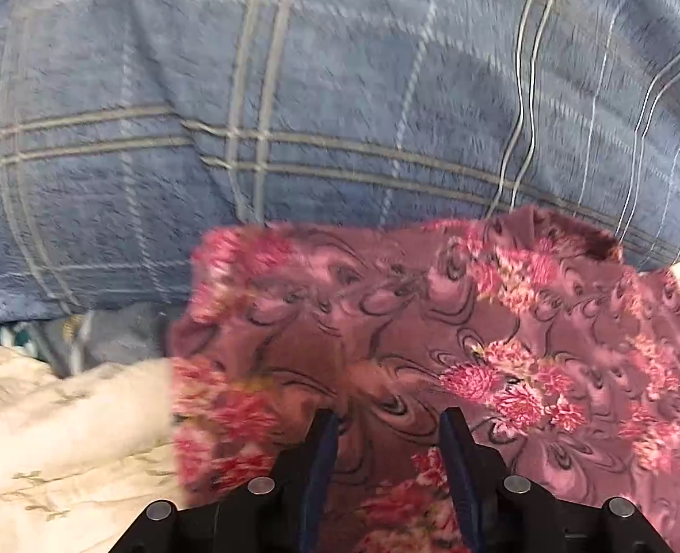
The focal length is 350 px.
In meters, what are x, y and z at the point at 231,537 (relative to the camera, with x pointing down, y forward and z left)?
(0.050, 0.054, 0.023)

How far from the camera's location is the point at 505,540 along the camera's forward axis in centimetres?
5.3

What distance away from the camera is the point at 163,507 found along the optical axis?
6.3 cm

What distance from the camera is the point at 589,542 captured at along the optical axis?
0.047 meters

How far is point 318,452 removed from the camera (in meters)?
0.085

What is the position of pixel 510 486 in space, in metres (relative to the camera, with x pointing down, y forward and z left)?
(0.048, 0.064, -0.038)

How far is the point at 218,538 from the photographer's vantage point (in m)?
0.053

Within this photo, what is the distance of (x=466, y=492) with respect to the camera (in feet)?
0.227

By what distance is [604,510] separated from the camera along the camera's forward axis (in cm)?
5.0

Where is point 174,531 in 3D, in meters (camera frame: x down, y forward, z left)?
(0.053, 0.057, 0.039)

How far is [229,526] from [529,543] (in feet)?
0.197

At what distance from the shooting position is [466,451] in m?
0.083

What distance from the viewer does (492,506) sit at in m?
0.062
